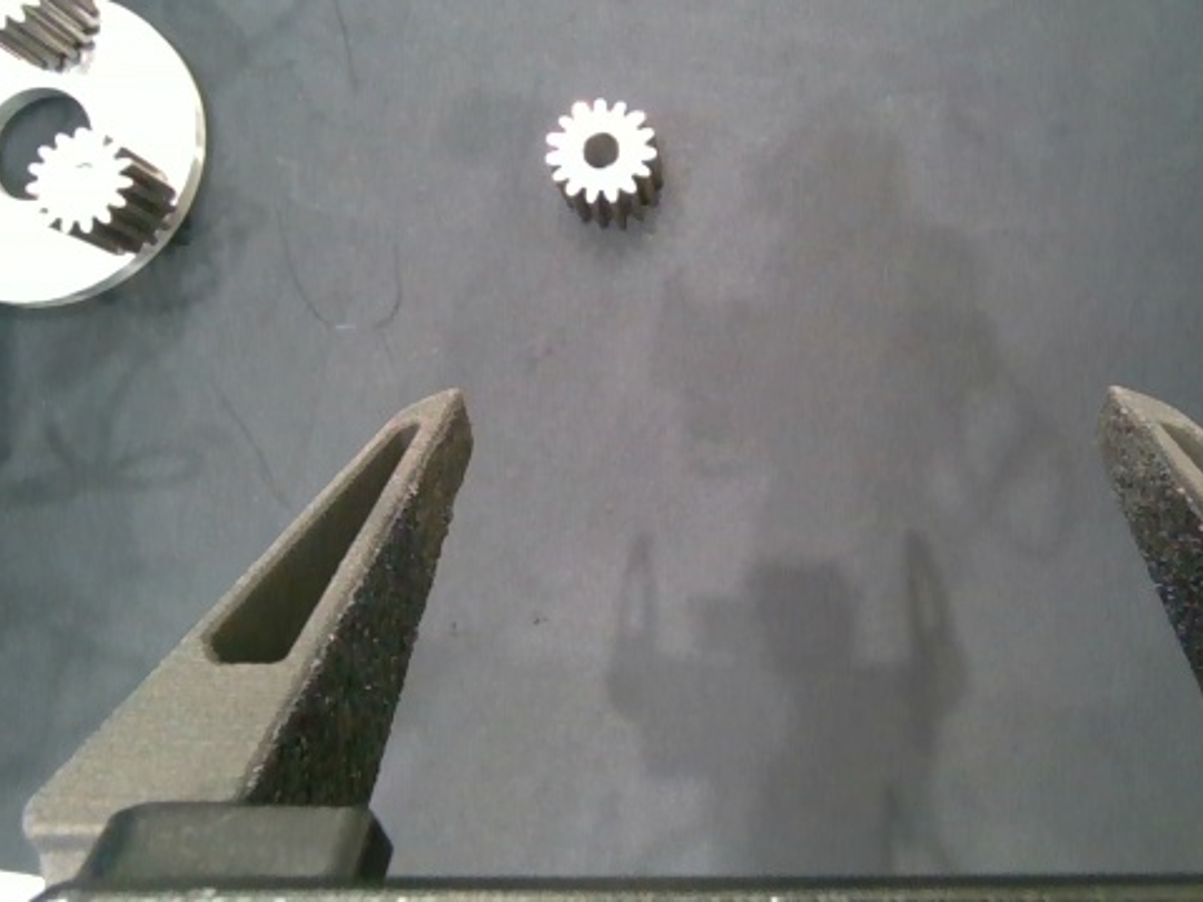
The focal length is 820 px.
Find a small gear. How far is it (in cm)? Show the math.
Pixel: (605, 159)
Opposite edges: (577, 102), (633, 215)
Span in the image = sqrt((633 - 577)^2 + (215 - 102)^2) = 126 px
True span ≈ 4.6 cm
Distance = focal length * true span / span in the image = 820 * 4.6 / 126 = 29.9 cm
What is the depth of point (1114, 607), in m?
0.30
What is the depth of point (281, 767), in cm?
7.1
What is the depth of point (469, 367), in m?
0.33
